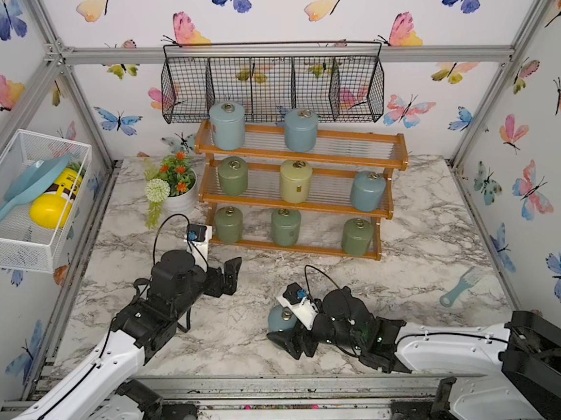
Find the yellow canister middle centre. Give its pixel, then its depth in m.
(295, 174), 0.881 m
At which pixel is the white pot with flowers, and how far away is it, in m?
(173, 192), 1.011 m
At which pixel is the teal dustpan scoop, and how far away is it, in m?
(35, 180), 0.691 m
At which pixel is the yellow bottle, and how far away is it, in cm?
(52, 209), 70.8 cm
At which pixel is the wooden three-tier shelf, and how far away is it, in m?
(331, 198), 0.969 m
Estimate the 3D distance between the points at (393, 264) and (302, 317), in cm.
39.5
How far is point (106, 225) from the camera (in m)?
1.087
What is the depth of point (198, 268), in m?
0.612
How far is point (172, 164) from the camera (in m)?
0.999
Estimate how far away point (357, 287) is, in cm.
95.4
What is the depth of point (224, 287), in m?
0.729
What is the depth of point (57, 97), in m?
0.997
